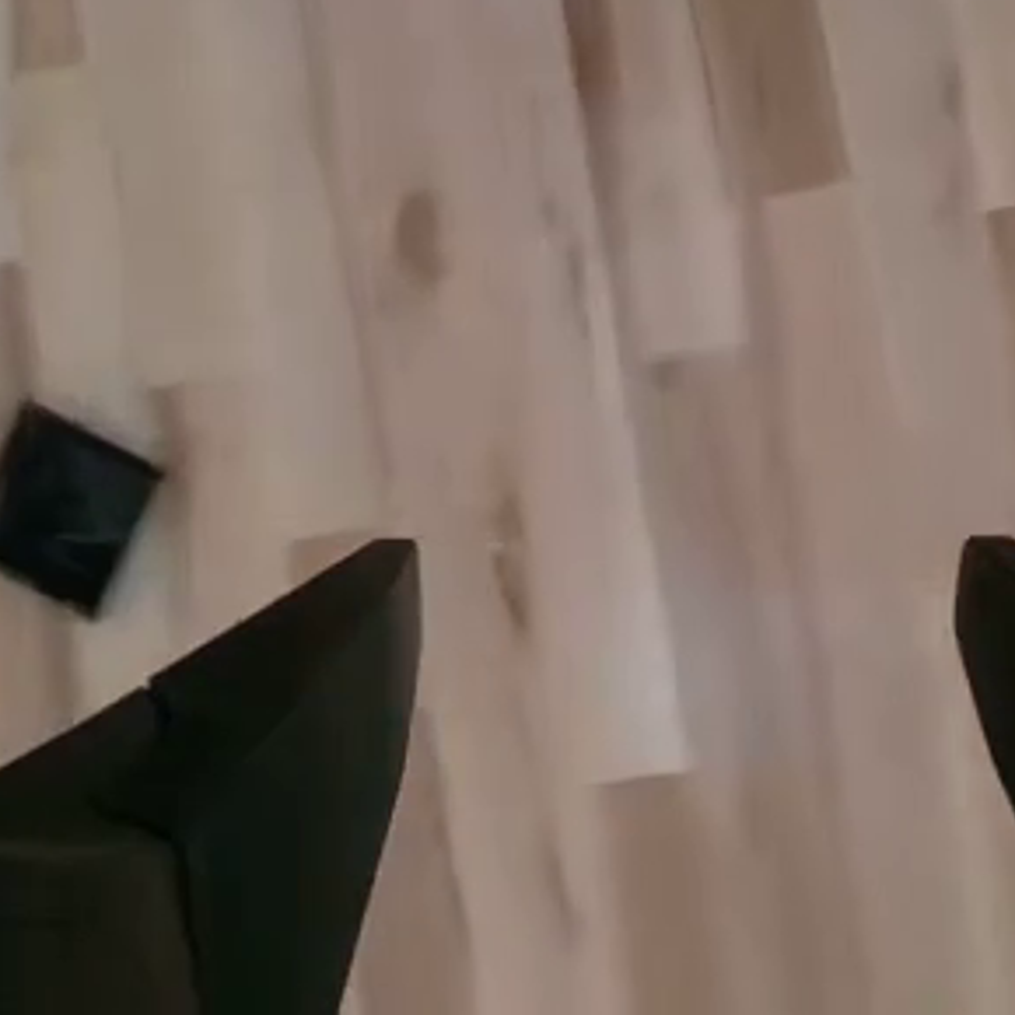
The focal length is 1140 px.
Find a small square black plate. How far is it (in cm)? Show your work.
Location: (68, 488)
Endpoints: (25, 579), (97, 435)
Size in pixels = √((97 − 25)² + (579 − 435)²) = 161 px
Real size ≈ 5.9 cm
Depth = focal length × real size ÷ size in pixels = 1140 × 5.9 ÷ 161 = 41.8 cm
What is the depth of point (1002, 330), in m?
0.385
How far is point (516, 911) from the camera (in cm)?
40.1
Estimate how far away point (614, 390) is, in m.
0.401
